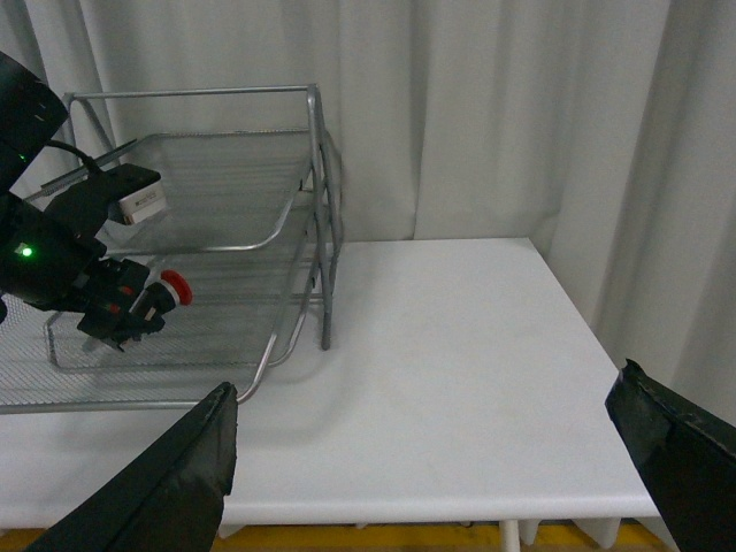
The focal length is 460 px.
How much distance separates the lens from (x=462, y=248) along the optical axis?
71.5 centimetres

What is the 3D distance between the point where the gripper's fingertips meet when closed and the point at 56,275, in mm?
281

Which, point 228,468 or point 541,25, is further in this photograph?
point 541,25

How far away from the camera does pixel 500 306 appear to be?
1.931ft

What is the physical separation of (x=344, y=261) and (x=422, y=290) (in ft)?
0.439

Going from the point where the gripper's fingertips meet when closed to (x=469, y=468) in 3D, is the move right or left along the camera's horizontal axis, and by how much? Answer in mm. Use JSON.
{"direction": "right", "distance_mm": 77}

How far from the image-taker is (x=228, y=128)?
633 mm

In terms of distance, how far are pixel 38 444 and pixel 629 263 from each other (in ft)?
2.604

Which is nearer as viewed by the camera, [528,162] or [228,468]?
[228,468]

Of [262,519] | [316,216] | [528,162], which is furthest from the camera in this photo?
[528,162]

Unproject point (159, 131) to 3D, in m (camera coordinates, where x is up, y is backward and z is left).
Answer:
(0.210, -0.639, 0.294)

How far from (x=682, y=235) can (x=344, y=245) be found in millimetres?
490

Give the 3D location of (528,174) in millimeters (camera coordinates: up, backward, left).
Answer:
(161, -684, -239)

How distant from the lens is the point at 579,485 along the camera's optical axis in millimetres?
366

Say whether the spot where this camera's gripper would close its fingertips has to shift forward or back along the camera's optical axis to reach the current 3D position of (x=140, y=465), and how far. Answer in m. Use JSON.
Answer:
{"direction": "back", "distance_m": 0.026}

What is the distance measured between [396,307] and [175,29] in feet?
1.483

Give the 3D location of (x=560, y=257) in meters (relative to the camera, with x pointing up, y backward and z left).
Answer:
(0.037, -0.695, -0.292)

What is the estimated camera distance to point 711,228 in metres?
0.601

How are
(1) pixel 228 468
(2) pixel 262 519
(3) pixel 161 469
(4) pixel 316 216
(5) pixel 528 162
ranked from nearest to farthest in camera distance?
(3) pixel 161 469, (1) pixel 228 468, (2) pixel 262 519, (4) pixel 316 216, (5) pixel 528 162

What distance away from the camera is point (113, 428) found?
0.430m

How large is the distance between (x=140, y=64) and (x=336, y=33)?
0.847 feet

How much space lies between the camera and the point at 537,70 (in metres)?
0.612

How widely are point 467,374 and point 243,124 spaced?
444 mm

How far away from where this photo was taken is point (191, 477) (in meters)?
0.078

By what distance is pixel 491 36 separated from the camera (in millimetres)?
587

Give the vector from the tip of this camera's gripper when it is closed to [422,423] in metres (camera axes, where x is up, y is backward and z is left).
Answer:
(-0.111, -0.327, -0.042)

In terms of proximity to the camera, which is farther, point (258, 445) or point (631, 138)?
point (631, 138)
